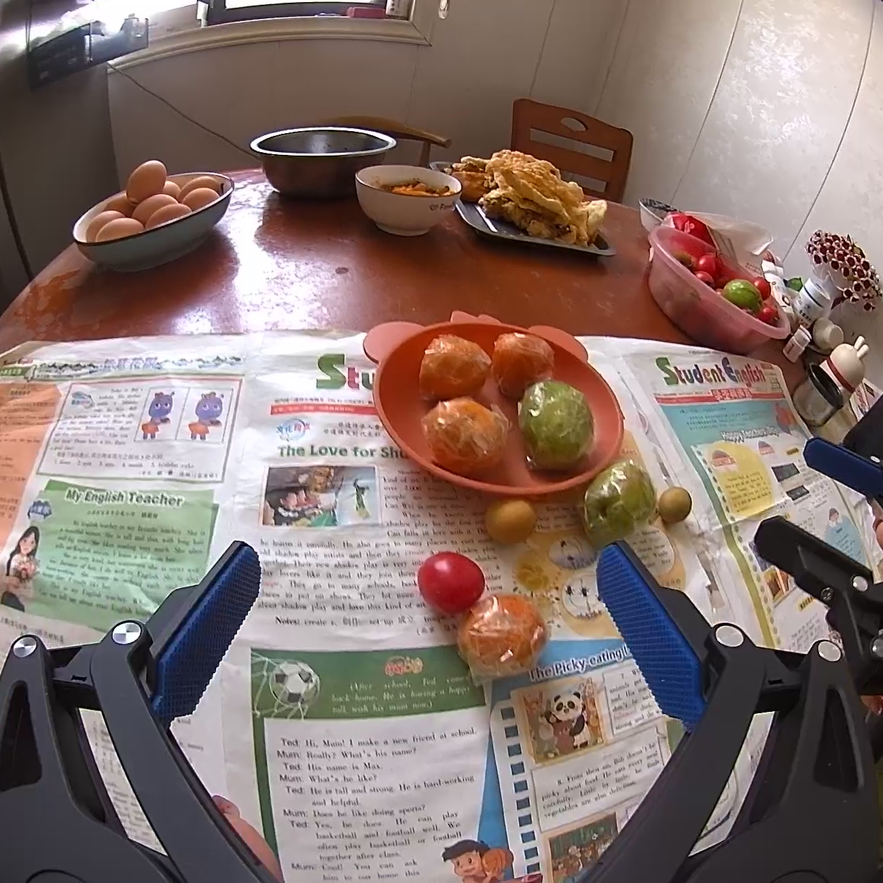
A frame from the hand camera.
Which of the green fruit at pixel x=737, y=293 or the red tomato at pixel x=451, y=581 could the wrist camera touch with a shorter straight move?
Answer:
The red tomato
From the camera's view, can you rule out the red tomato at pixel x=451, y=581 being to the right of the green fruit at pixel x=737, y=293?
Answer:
Yes
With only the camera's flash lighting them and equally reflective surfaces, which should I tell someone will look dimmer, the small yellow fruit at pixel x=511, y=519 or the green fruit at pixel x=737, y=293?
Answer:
The green fruit
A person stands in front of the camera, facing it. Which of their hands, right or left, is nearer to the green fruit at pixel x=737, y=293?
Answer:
Left
